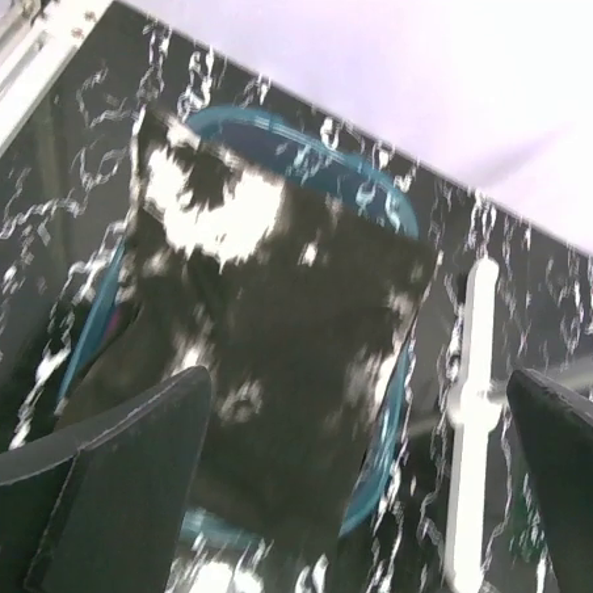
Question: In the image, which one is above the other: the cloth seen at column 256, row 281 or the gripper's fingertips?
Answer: the cloth seen at column 256, row 281

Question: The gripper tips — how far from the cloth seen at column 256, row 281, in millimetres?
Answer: 278

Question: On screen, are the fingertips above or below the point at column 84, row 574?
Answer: above

